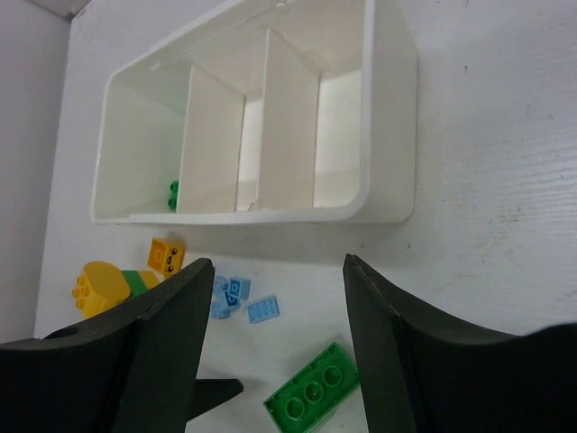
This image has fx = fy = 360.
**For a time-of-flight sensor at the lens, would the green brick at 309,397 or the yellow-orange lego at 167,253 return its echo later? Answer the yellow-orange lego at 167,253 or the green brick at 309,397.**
The yellow-orange lego

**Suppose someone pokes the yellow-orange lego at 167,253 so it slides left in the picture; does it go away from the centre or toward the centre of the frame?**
Away from the centre

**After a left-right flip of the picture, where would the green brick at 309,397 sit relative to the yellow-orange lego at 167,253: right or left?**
Left

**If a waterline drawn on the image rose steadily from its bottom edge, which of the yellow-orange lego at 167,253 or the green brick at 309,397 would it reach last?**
The yellow-orange lego

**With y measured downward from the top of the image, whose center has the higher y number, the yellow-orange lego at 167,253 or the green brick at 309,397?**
The green brick

